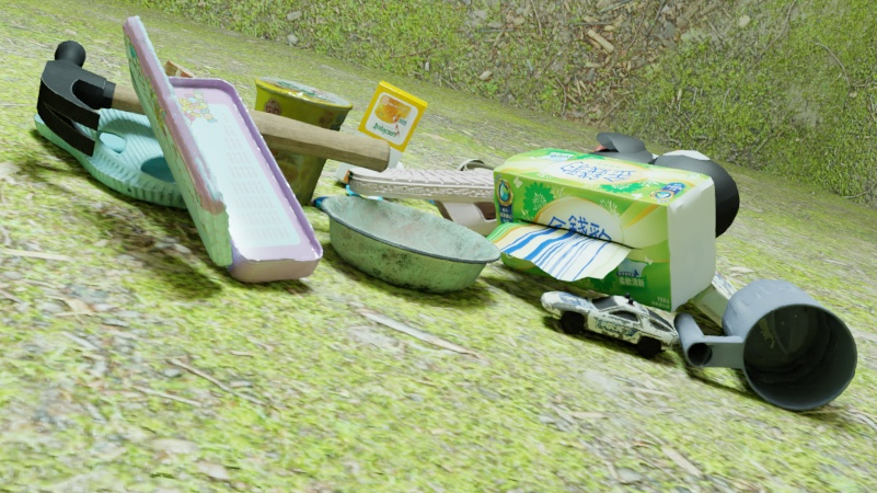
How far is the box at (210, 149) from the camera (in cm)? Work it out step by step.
Opposite edges: (138, 18), (282, 280)
Actual size ~ 22.2 cm
Apparent size = sqrt((282 - 138)**2 + (280 - 18)**2) = 299 px
Focal length ~ 1000 px
Depth = focal length * actual size / apparent size = 1000 * 22.2 / 299 = 74.2 cm
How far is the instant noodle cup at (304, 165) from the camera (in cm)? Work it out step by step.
Opposite edges: (304, 84), (304, 205)
Actual size ~ 11.9 cm
Apparent size = 205 - 84 = 121 px
Depth = focal length * actual size / apparent size = 1000 * 11.9 / 121 = 98.3 cm
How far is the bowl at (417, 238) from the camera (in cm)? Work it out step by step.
Opposite edges: (313, 200), (498, 258)
Actual size ~ 16.4 cm
Apparent size = sqrt((498 - 313)**2 + (258 - 200)**2) = 194 px
Depth = focal length * actual size / apparent size = 1000 * 16.4 / 194 = 84.5 cm
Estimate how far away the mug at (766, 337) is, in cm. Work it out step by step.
Opposite edges: (677, 313), (843, 391)
Actual size ~ 14.8 cm
Apparent size = sqrt((843 - 677)**2 + (391 - 313)**2) = 183 px
Depth = focal length * actual size / apparent size = 1000 * 14.8 / 183 = 80.9 cm
